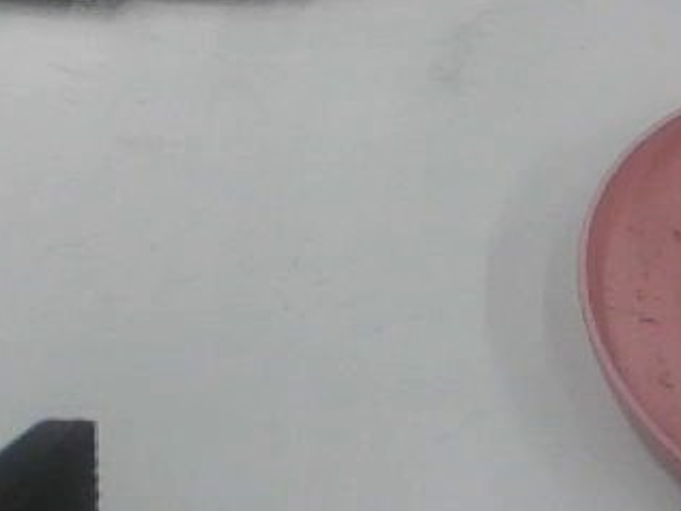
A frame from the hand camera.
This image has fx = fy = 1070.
<question>Does the gap between the lens and point x=392, y=509 exceed 170 millimeters?
A. No B. Yes</question>
<answer>B</answer>
<question>What's the length of the vector from point x=20, y=374 to point x=392, y=509?
A. 308 millimeters B. 152 millimeters C. 624 millimeters D. 1264 millimeters</question>
<answer>B</answer>
<question>I want to know how far point x=344, y=11 is from the camera.
A. 1311 millimeters B. 520 millimeters C. 826 millimeters</question>
<answer>B</answer>
<question>What is the true 3D distance from point x=179, y=385 to point x=271, y=430?
A. 41 millimeters B. 90 millimeters</question>
<answer>A</answer>
<question>Can you tell how far point x=271, y=430 is from the camera?
A. 392 millimeters B. 257 millimeters</question>
<answer>A</answer>
<question>What's the camera depth reading for point x=20, y=374?
A. 417 millimeters B. 679 millimeters</question>
<answer>A</answer>
